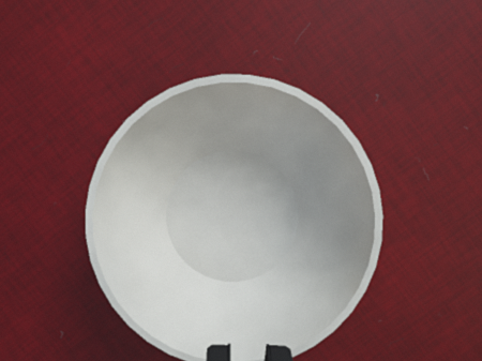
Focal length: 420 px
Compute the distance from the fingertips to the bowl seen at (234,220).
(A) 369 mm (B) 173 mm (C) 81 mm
C
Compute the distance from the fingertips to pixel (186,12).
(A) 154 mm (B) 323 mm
A
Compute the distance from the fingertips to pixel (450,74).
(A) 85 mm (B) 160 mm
B
